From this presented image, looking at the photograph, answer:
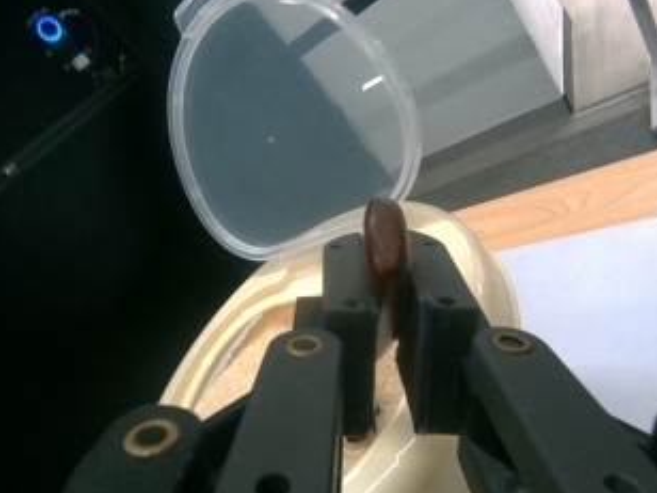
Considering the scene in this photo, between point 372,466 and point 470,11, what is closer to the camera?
point 372,466

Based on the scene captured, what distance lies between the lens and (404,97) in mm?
185

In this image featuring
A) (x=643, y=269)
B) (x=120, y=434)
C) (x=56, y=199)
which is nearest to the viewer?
(x=120, y=434)

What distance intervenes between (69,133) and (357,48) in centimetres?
123.9

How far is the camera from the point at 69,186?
1180mm

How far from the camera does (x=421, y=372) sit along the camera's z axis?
8.0 centimetres

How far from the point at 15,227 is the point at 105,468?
124.1 centimetres

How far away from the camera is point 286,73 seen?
22.0 centimetres

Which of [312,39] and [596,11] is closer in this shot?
[312,39]

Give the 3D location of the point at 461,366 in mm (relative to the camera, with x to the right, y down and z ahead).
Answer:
(22, 20, 77)

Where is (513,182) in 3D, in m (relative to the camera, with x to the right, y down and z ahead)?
(0.660, -0.229, 1.639)

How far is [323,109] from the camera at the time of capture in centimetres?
21.4

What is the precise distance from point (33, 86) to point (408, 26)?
118.9 cm

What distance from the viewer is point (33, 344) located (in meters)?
1.066

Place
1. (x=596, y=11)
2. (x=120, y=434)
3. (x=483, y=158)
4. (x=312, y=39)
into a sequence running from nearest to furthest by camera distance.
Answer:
(x=120, y=434) < (x=312, y=39) < (x=483, y=158) < (x=596, y=11)

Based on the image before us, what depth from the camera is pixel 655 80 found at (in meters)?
1.507

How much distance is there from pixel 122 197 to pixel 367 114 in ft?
4.024

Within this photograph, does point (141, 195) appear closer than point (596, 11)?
Yes

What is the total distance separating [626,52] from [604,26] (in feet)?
1.013

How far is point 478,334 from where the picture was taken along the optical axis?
2.88 inches

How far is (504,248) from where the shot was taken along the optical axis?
415mm

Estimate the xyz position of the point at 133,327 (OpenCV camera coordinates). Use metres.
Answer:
(-0.518, 0.215, 1.241)

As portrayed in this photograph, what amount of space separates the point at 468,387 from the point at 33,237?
125.4cm
